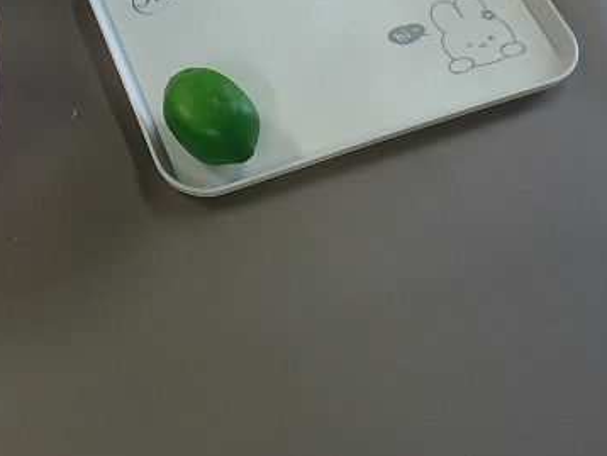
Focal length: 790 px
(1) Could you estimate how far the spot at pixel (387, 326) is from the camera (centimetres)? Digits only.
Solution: 48
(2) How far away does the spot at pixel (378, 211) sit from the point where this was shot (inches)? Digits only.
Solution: 20
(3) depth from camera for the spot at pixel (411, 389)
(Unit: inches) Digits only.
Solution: 18
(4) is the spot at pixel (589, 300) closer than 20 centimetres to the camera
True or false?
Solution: false
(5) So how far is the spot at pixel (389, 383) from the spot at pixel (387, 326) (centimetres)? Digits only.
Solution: 4
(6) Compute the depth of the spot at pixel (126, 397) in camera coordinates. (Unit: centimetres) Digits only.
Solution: 44
